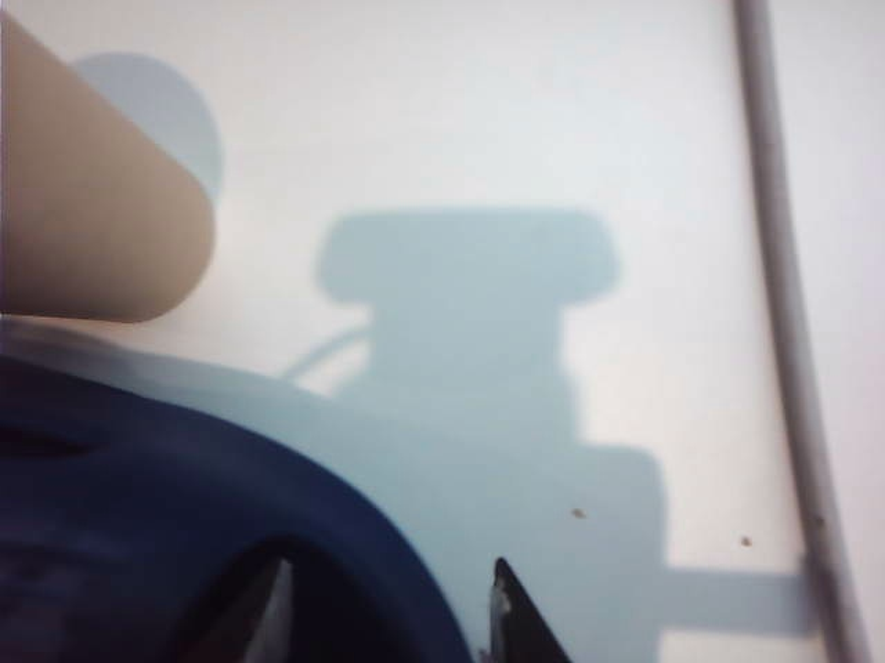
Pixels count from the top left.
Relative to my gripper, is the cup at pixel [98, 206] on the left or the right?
left
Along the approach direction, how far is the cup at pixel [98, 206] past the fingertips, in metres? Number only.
0.058
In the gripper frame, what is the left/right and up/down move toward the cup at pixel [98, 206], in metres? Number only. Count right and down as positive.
-0.063, -0.036
